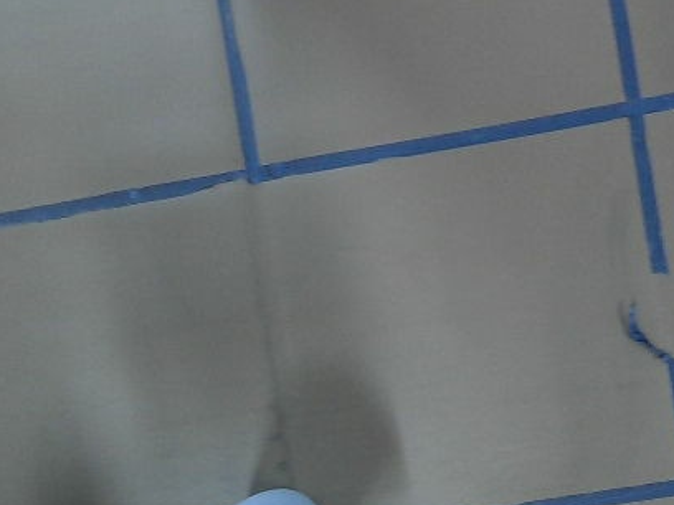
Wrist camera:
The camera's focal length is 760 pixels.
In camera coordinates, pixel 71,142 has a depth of 511 millimetres.
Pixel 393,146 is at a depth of 484 millimetres.
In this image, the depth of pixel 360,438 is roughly 483 millimetres.
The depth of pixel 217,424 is 495 millimetres.
